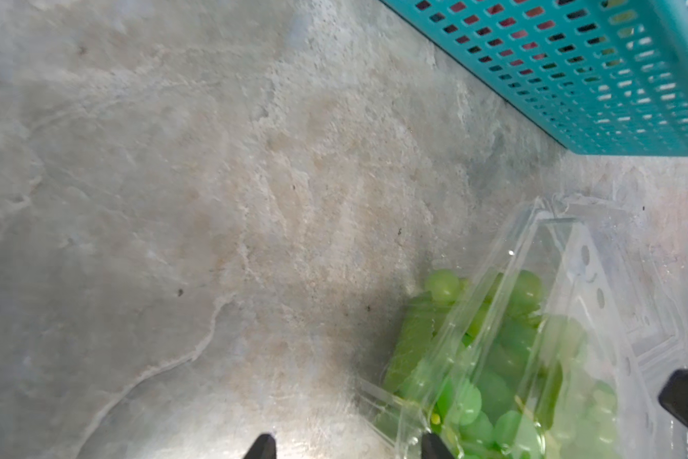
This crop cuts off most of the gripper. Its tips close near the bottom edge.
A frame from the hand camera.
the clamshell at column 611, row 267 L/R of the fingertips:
right
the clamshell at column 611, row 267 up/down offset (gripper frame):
down by 0.085 m
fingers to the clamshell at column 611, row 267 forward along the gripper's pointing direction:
0.245 m
